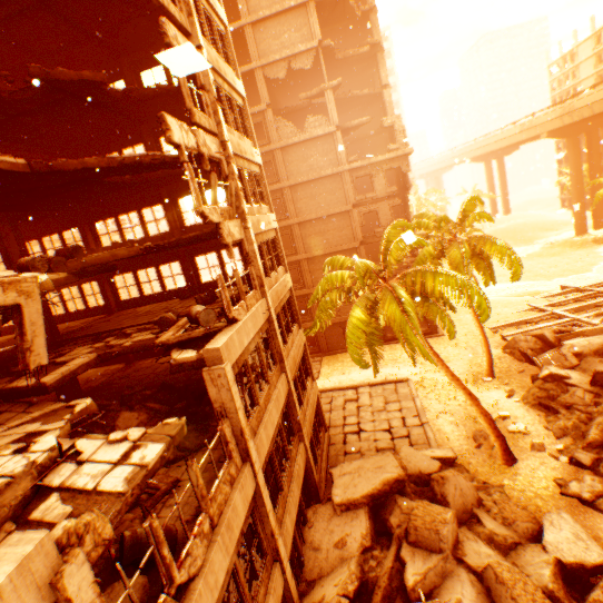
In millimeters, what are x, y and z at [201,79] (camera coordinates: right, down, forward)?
(-3252, -7219, 11244)

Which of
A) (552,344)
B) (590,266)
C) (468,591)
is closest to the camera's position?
(468,591)

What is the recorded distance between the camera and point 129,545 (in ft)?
20.8

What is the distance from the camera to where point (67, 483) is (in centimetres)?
522

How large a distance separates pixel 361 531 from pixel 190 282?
13.3 m

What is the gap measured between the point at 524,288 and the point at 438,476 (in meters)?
40.1

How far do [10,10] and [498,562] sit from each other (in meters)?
22.8

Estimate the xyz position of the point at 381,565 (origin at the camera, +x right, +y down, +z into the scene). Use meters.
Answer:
(2.35, 7.88, 10.97)

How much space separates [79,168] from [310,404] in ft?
43.3

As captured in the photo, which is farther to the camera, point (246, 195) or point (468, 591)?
point (246, 195)

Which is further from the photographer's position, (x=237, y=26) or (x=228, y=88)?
(x=237, y=26)

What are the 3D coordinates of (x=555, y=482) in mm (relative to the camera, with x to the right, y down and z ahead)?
(9568, 6806, 14017)

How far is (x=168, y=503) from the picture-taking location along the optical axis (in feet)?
27.0

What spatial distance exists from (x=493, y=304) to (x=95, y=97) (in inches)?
1428

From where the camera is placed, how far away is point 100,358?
11.5 meters

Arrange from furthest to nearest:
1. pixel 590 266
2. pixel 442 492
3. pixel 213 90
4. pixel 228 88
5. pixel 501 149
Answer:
1. pixel 501 149
2. pixel 590 266
3. pixel 228 88
4. pixel 442 492
5. pixel 213 90

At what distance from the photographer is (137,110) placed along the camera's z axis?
15071mm

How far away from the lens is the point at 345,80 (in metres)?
35.4

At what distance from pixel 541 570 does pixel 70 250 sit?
1767cm

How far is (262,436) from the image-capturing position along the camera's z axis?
10.1m

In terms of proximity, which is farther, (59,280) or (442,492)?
(442,492)

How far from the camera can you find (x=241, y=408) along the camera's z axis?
8.93 meters

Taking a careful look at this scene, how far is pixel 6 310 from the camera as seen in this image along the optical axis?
20.9ft
